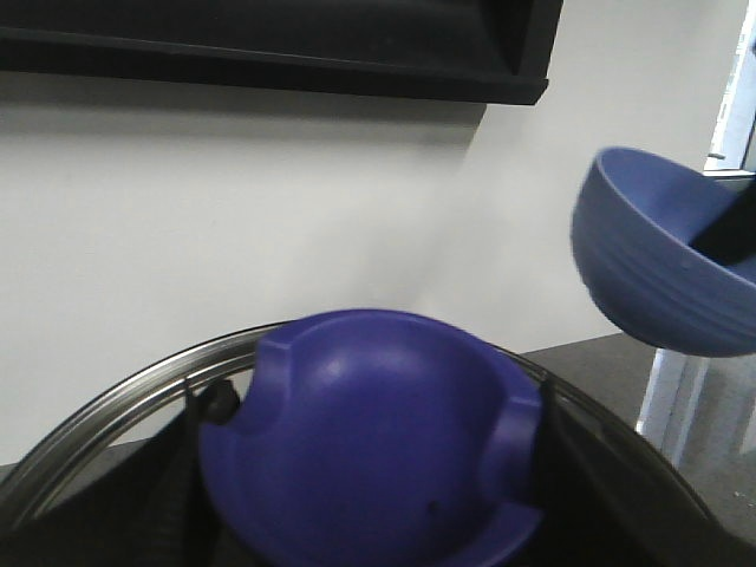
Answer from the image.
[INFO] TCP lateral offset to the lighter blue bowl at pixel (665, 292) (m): right by 0.128
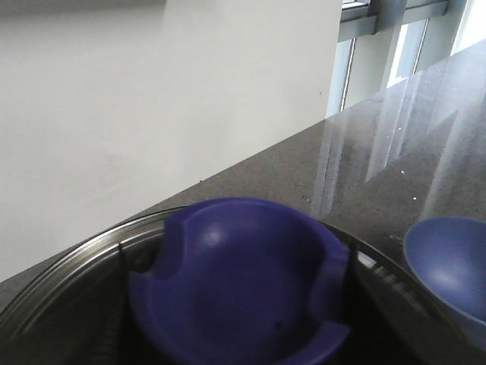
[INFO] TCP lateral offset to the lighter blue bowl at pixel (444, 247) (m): right by 0.216
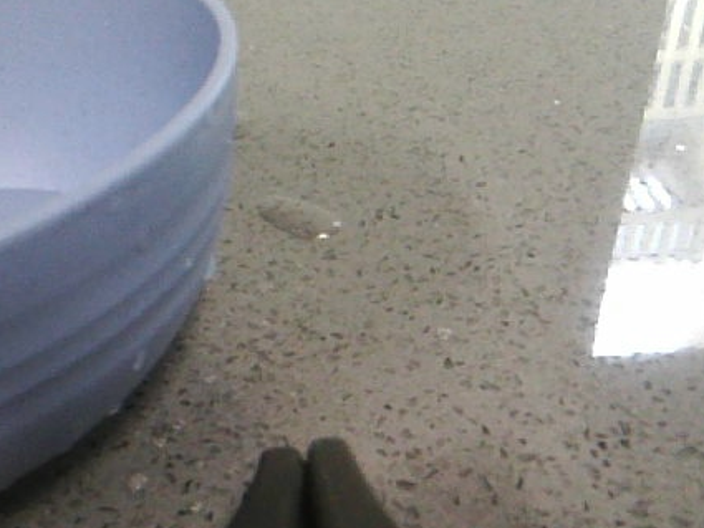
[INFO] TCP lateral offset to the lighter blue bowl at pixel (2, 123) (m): left by 0.086
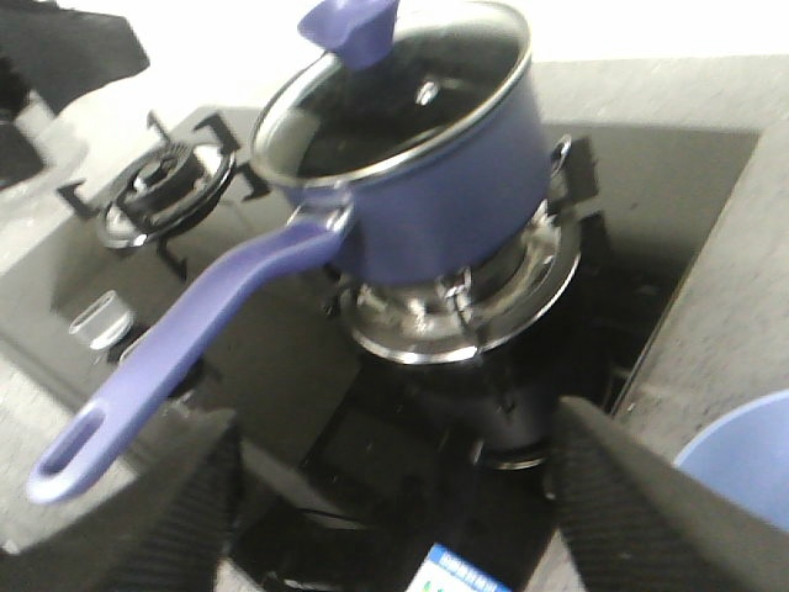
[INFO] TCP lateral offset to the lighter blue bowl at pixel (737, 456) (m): right by 0.136
